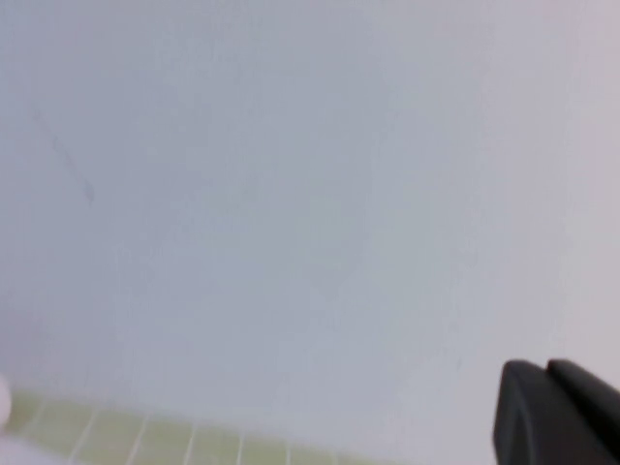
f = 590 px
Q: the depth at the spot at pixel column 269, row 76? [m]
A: 0.502 meters
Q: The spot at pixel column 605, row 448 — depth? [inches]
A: 3.3 inches
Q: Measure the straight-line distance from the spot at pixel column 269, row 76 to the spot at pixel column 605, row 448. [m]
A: 0.458 meters
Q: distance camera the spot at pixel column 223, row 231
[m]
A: 0.539 meters
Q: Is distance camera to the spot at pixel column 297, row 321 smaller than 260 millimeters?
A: nope
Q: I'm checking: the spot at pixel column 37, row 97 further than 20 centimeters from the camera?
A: yep
